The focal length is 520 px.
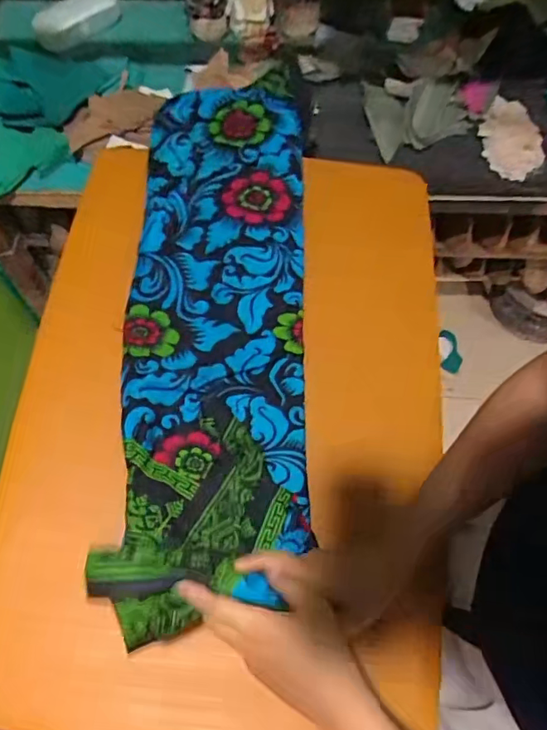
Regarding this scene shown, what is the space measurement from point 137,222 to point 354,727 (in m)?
0.64

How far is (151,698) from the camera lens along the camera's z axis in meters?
0.46

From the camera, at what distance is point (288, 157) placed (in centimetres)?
72.6

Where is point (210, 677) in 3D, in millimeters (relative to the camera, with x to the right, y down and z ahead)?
(-63, 310, 481)

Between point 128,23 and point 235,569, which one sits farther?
point 128,23

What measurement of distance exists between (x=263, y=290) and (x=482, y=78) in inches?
25.70

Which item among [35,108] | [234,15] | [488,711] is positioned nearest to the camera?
[488,711]

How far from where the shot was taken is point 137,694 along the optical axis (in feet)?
1.51

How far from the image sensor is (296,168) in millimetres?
721

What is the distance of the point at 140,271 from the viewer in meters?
0.65

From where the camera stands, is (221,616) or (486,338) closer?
(221,616)

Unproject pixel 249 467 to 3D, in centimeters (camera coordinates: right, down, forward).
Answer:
(-2.6, 10.5, 51.9)

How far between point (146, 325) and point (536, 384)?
0.41 metres

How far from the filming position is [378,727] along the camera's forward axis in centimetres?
31.7

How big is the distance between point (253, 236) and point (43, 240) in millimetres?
640

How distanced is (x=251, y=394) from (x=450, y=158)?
599 millimetres

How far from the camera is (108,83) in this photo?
96.0 centimetres

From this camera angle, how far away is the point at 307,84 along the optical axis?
3.170ft

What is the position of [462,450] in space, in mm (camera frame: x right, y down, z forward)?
(161, 77, 461)

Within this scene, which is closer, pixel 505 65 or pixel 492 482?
pixel 492 482

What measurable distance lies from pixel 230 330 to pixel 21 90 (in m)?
0.65

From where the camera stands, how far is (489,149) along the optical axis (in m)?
0.95

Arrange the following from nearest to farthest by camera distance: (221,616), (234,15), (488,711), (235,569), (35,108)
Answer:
1. (221,616)
2. (235,569)
3. (488,711)
4. (35,108)
5. (234,15)
